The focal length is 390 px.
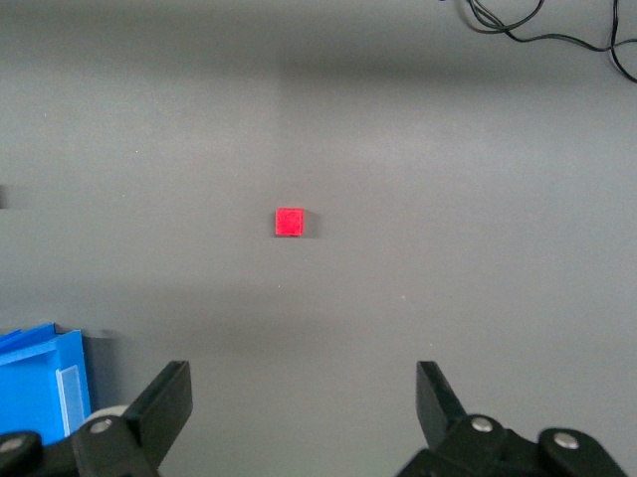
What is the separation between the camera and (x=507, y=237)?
0.57 m

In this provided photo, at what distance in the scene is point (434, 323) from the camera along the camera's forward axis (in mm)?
594

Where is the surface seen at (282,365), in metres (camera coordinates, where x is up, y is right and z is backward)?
(-0.199, -0.062, -0.610)

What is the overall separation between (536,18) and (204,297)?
25.04 inches

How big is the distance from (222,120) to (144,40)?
0.16 metres

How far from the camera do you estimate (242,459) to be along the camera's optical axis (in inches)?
24.85

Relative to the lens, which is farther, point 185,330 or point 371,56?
point 185,330

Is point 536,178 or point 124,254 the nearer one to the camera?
point 536,178

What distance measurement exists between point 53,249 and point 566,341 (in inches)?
32.09

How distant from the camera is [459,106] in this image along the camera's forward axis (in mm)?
555

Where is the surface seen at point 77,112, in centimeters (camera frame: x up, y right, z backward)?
(19.3, -36.8, -57.6)

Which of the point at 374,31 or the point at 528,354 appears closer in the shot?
the point at 374,31

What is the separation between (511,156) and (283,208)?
34.3 cm

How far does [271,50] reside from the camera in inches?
21.86

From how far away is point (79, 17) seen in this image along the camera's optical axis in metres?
0.56

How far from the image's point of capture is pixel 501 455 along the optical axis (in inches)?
3.71

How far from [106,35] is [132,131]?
141 millimetres

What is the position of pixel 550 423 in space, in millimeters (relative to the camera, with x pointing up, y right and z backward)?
(-292, 365, -605)

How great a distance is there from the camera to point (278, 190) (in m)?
0.58

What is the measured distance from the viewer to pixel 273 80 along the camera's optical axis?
1.838 feet

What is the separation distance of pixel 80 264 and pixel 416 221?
0.53 meters
